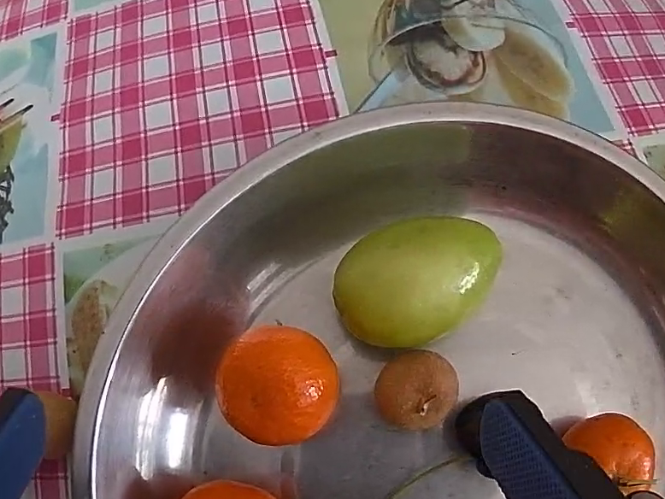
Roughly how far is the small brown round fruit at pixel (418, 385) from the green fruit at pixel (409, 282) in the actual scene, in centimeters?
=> Just about 3.1 cm.
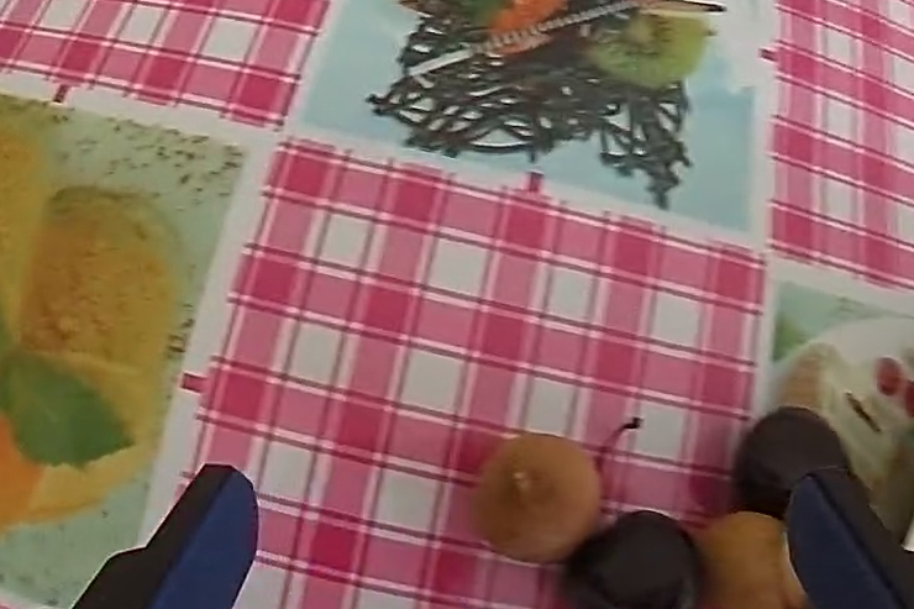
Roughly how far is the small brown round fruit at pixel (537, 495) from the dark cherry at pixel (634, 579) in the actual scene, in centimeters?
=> Just about 2.6 cm.
